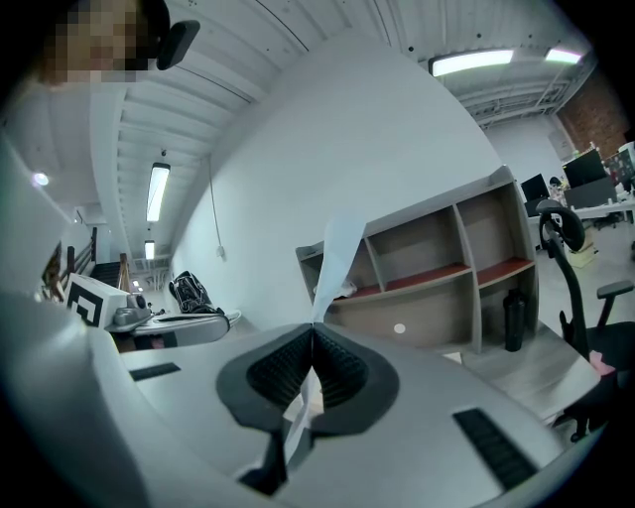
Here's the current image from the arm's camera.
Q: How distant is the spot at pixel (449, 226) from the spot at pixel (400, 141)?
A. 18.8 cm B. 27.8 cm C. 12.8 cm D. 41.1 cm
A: D.
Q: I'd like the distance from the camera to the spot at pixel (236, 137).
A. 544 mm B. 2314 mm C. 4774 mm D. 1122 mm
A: D.
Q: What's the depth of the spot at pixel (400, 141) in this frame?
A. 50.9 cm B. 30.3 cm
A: A.
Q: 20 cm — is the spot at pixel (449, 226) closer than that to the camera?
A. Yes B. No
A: B.
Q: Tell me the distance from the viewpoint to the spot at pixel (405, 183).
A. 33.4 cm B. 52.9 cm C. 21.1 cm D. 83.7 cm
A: B.
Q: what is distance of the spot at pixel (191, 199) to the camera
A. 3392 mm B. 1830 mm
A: B.
